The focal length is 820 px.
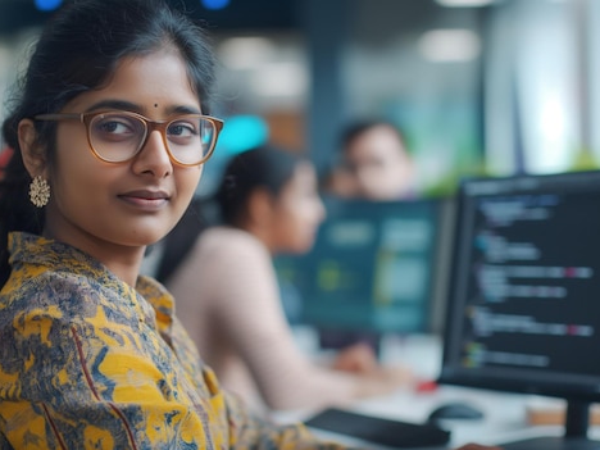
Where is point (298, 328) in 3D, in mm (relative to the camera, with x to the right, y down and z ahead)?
(-7, 401, 3180)

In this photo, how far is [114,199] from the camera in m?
1.05

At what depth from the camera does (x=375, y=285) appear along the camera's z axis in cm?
254

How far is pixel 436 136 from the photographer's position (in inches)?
260

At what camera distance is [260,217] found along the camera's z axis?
98.5 inches

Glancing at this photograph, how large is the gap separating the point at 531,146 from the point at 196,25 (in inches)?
171

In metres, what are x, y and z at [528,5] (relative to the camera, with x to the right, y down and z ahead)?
(1.62, -1.55, 5.79)

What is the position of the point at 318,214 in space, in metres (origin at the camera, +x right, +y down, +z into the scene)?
(0.06, -0.03, 2.67)

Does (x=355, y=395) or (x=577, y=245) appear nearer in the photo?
(x=577, y=245)

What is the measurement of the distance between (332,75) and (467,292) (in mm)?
5022

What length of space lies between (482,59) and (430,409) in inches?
202

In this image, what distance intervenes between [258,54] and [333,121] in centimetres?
256

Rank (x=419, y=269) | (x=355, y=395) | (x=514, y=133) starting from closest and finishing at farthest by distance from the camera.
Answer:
(x=355, y=395), (x=419, y=269), (x=514, y=133)

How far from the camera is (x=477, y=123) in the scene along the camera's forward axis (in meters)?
6.47

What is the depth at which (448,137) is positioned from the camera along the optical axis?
6.55 meters

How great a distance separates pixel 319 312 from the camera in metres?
2.64

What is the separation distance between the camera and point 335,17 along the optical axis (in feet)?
21.2

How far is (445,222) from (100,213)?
1.56 metres

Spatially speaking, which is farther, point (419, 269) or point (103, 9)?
point (419, 269)

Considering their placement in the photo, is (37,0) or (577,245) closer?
(577,245)

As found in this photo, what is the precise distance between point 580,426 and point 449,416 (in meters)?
0.34

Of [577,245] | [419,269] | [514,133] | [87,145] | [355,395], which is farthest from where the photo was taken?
[514,133]

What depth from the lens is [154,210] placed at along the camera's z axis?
1.08 meters
